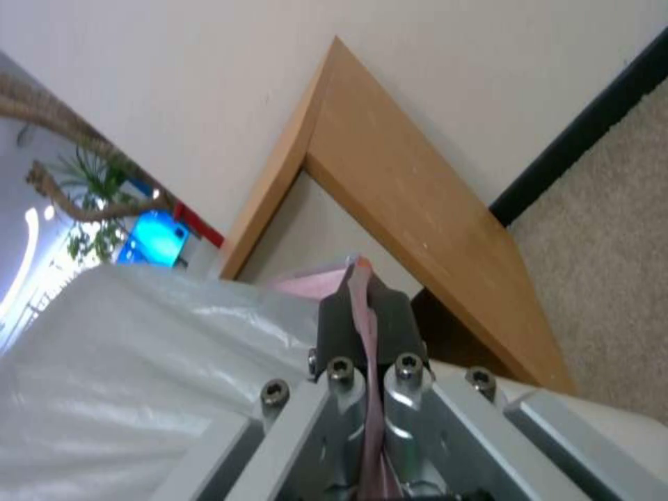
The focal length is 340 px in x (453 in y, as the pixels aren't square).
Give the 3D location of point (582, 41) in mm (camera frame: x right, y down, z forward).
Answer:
(435, -272, 586)

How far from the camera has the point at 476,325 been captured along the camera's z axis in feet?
1.207

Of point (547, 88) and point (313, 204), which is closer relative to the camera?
point (313, 204)

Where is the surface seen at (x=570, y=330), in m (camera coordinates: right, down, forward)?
(0.358, 0.091, 0.506)

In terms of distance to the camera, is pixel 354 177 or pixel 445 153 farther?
pixel 445 153

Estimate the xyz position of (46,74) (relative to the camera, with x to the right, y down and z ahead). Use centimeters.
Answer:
(-57.9, -26.4, 68.1)

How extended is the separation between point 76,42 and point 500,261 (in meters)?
0.825

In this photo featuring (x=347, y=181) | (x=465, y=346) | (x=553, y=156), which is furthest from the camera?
(x=553, y=156)

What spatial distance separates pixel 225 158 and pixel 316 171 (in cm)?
47.7

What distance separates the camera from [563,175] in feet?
2.144

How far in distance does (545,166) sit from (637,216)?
0.610 feet

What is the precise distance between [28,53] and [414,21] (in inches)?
29.29

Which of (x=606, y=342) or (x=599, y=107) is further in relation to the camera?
(x=599, y=107)

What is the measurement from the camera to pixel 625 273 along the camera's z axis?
1.573 feet

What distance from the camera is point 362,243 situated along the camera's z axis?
33.9 cm

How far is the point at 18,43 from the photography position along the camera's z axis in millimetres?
656

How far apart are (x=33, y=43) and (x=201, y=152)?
340mm

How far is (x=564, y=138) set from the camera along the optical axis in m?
0.638

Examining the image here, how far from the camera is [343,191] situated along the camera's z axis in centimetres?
31.5

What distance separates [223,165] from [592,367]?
0.700m

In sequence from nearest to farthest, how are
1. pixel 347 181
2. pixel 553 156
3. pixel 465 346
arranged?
1. pixel 347 181
2. pixel 465 346
3. pixel 553 156

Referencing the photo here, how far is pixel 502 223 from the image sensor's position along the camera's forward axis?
27.89 inches

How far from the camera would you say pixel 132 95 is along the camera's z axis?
682 mm
